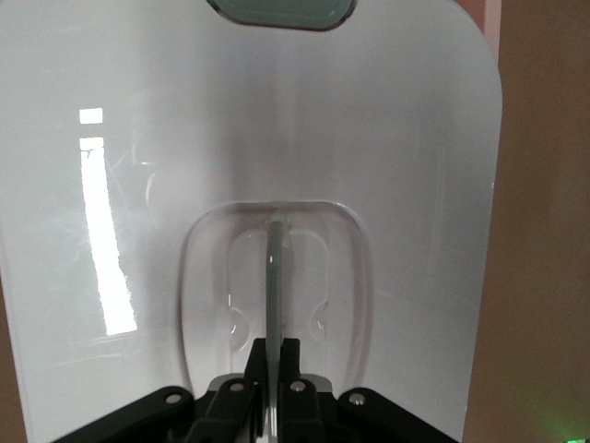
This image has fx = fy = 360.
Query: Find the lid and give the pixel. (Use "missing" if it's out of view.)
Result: x=369, y=138
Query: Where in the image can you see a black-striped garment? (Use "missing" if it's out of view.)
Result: missing
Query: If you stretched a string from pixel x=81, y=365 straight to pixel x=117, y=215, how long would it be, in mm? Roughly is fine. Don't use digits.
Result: Ninety-two millimetres
